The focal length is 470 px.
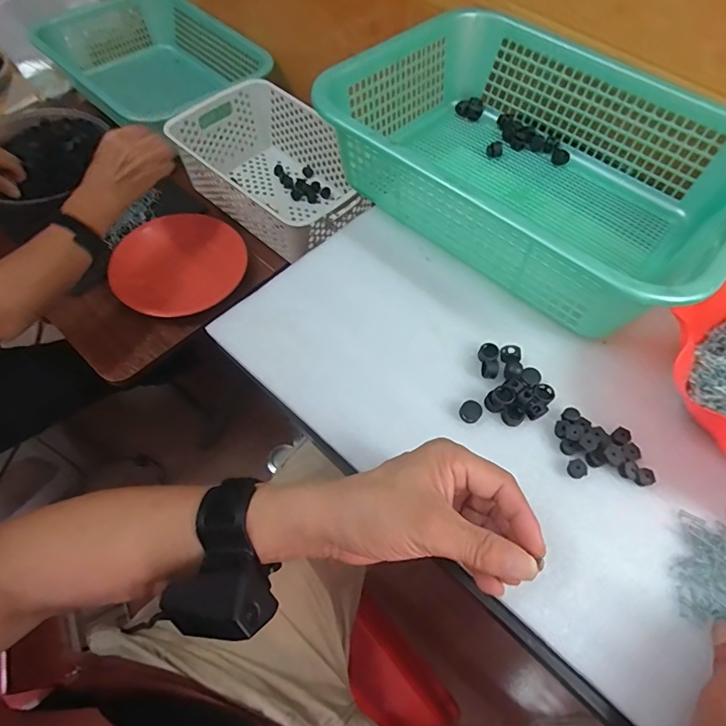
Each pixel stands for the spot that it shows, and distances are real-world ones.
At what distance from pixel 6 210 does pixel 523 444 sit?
885 mm

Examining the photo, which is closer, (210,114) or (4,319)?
(4,319)

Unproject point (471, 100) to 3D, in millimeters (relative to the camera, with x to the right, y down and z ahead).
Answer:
(140, -338, 609)

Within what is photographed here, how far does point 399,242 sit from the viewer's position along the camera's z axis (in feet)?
1.57

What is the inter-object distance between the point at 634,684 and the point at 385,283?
1.168ft

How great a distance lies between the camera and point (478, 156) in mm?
564

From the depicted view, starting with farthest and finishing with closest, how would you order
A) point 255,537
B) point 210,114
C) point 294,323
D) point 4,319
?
point 210,114, point 4,319, point 294,323, point 255,537

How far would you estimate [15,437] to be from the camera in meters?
0.78

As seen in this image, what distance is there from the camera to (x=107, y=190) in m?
0.63

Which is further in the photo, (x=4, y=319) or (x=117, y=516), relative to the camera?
(x=4, y=319)

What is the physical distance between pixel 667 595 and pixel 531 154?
47.2cm

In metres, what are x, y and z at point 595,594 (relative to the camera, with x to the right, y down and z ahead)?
(0.162, 0.161, 0.328)

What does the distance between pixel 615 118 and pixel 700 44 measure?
3.58 inches

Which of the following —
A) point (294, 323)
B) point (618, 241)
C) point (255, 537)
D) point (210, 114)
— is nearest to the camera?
point (255, 537)

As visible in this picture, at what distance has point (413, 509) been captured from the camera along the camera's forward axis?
0.27 m

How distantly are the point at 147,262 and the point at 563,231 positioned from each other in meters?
0.63

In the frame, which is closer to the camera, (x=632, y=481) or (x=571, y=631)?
(x=571, y=631)

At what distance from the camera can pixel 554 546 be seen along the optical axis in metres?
0.34

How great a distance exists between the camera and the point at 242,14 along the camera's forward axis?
94.9 centimetres

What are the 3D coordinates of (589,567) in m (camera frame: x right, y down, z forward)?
(0.162, 0.146, 0.338)

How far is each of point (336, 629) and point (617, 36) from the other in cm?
70.1

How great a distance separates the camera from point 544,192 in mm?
539

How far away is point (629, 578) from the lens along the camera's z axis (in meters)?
0.33
